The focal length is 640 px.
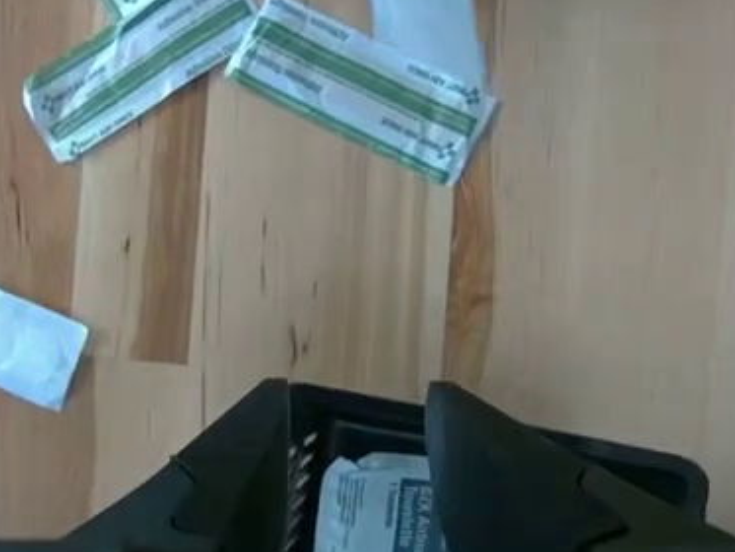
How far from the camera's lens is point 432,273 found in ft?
0.730

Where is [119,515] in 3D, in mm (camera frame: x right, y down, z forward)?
(-24, 23, 59)

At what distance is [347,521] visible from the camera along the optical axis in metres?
0.214

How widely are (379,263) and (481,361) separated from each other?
0.159 ft

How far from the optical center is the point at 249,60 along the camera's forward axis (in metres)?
0.224

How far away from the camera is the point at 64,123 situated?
0.731 ft

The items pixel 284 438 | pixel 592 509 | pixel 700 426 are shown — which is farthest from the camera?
pixel 700 426

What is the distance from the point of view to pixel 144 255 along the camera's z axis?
0.728 feet

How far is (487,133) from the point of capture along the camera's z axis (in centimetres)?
22.5

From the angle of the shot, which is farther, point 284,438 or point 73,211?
point 73,211

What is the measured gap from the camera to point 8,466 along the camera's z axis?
0.217 m

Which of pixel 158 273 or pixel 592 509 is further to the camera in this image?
pixel 158 273

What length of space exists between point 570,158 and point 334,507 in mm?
143

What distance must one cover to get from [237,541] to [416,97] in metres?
0.188

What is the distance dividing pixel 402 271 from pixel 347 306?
2.3cm

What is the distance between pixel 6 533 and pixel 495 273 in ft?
0.652

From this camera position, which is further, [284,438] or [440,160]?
[440,160]

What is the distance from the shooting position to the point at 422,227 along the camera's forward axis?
22.3 cm

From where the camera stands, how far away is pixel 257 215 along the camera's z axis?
0.223 meters

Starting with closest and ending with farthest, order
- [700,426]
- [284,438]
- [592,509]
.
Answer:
1. [592,509]
2. [284,438]
3. [700,426]

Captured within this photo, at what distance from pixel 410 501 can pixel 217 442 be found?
0.498 ft

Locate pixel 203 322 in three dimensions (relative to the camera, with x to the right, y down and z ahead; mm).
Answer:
(-58, 16, 221)

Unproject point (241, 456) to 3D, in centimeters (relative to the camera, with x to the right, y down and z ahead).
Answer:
(-1.5, 2.1, 7.4)
